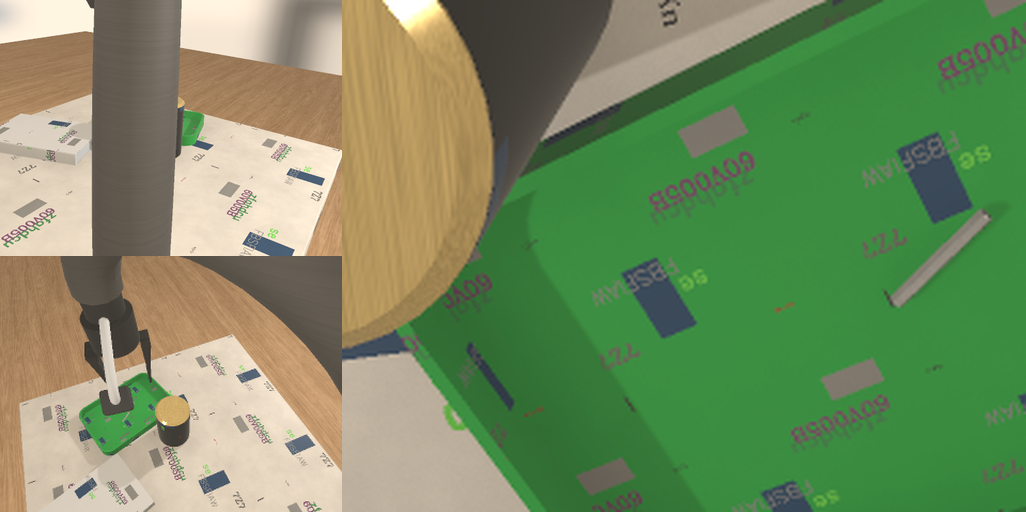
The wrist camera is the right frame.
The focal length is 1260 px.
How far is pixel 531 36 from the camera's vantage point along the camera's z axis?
20.1 cm

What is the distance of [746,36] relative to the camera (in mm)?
277

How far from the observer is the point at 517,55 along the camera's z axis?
0.193m

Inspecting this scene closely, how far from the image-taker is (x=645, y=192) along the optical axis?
29.4 centimetres

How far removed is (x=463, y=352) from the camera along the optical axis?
0.313 metres

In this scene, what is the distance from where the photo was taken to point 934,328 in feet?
0.985

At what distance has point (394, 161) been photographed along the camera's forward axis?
0.178 metres

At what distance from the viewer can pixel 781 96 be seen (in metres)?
0.279
